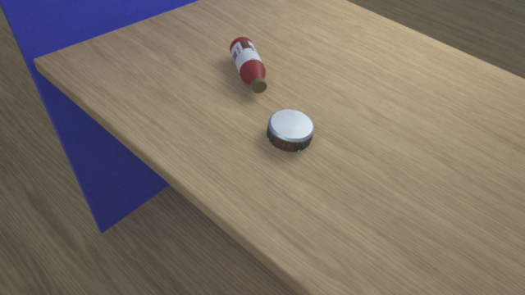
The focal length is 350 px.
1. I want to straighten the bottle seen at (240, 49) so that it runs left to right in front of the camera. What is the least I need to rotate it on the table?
~73°
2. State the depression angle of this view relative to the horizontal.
~47°
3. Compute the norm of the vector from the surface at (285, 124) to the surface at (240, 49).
~22.8cm
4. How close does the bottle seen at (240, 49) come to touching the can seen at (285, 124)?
~7.7cm
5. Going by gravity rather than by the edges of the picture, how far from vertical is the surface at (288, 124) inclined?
~90°
